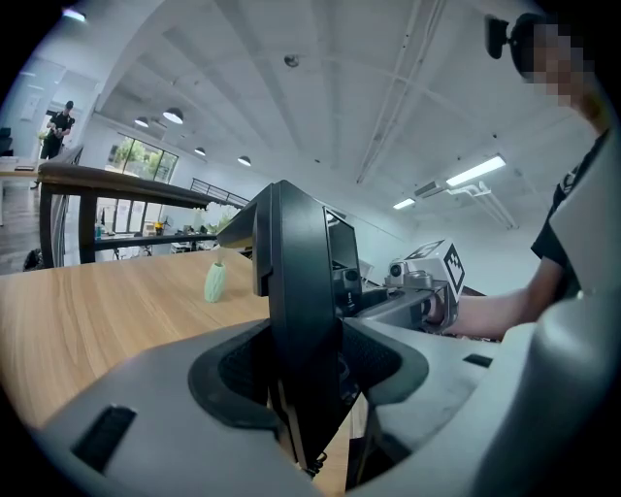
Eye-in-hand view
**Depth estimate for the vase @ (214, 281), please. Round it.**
37 cm

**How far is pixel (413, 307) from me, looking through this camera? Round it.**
12 cm

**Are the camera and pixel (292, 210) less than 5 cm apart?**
No

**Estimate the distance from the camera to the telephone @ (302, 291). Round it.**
8 cm

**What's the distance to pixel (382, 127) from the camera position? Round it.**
214 cm

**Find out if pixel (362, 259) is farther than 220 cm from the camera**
Yes

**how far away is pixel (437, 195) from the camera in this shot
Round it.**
289 cm

